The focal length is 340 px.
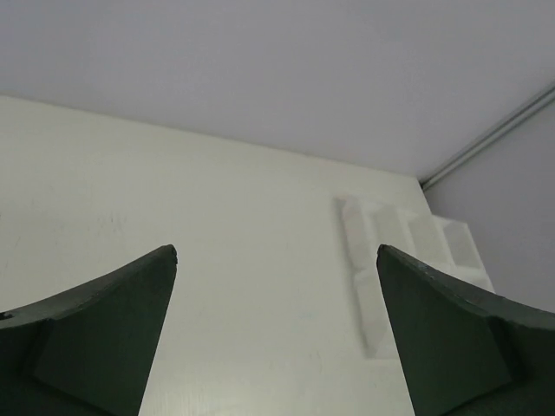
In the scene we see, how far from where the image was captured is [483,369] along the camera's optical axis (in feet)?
0.240

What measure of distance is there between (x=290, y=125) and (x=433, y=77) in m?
0.308

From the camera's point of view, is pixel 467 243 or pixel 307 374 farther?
pixel 467 243

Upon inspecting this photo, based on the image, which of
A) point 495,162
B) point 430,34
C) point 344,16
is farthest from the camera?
point 495,162

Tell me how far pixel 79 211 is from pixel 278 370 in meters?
0.408

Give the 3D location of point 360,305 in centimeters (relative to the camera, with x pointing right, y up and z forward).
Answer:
(17.2, -17.9, 69.4)

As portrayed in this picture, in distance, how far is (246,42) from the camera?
0.560 meters

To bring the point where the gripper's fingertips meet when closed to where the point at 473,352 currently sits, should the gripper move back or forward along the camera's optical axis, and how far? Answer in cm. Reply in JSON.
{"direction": "back", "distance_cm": 7.3}

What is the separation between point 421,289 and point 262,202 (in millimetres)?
603

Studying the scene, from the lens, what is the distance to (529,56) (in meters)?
0.677

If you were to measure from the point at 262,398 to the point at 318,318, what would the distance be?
0.569ft

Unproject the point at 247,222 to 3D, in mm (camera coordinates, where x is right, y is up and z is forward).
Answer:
(-54, -10, 662)

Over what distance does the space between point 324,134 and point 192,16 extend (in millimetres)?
389

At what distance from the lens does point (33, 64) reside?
21.27 inches

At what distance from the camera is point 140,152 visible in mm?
635

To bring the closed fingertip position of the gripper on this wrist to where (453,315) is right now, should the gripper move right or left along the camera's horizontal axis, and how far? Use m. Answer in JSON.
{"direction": "right", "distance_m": 0.047}

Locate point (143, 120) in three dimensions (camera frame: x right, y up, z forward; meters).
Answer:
(-0.259, 0.191, 0.673)

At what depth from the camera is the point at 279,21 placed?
536 mm

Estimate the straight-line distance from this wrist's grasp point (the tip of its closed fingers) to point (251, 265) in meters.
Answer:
0.481

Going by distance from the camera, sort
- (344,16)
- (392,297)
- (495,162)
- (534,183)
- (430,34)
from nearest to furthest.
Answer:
(392,297), (344,16), (430,34), (534,183), (495,162)

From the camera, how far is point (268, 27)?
54.2 cm

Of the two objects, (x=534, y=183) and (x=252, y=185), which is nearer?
(x=252, y=185)

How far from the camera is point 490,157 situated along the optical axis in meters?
0.933

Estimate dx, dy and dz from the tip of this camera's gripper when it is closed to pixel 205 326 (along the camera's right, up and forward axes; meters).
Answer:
(-0.108, -0.155, 0.393)

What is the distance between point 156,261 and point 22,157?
1.822 ft

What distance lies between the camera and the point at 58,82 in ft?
1.886
